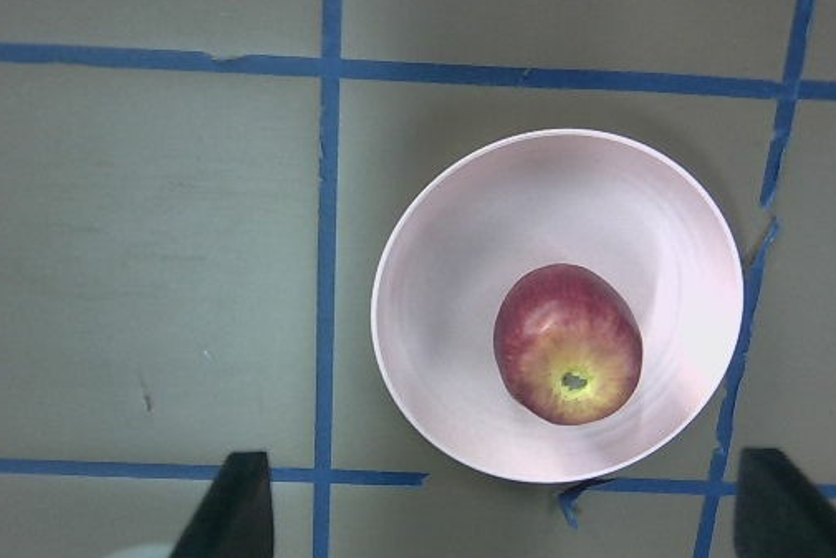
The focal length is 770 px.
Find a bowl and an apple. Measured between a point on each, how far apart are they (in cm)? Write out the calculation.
Bowl: at (595, 201), depth ≈ 41.1 cm
Apple: at (566, 330), depth ≈ 36.0 cm
Offset in the image plane ≈ 6.9 cm
Depth offset = 41.1 − 36.0 = 5.1 cm
Total distance = √(offset in the image plane² + depth offset²) = √(6.9² + 5.1²) = 8.6 cm
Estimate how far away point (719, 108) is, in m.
0.405
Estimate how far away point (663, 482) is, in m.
0.470
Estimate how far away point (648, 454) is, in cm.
46.5
